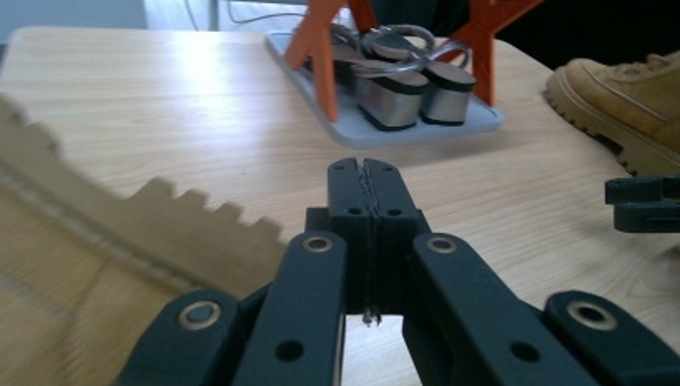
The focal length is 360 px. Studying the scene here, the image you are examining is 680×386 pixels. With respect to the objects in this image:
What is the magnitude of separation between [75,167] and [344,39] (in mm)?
358

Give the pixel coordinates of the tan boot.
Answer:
(108, 245)

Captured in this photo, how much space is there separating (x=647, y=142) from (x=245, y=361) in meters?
0.537

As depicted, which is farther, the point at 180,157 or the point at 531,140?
the point at 531,140

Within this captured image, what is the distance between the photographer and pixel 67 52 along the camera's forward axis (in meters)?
0.376

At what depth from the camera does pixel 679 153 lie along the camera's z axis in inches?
15.73

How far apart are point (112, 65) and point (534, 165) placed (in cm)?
47.5

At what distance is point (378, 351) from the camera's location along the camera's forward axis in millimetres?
217

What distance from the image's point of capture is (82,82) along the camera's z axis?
0.344 m

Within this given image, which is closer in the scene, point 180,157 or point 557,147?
point 180,157

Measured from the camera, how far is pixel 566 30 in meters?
1.389

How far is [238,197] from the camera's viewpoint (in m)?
0.282

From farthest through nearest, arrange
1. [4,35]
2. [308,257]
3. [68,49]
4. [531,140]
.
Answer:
[4,35]
[531,140]
[68,49]
[308,257]

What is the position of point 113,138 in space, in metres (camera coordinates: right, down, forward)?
(-0.190, -0.045, 0.298)

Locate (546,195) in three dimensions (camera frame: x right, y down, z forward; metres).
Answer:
(0.213, 0.003, 0.374)

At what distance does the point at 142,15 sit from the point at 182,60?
133.1 centimetres

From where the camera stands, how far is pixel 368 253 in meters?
0.086

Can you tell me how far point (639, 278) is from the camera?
1.029 ft
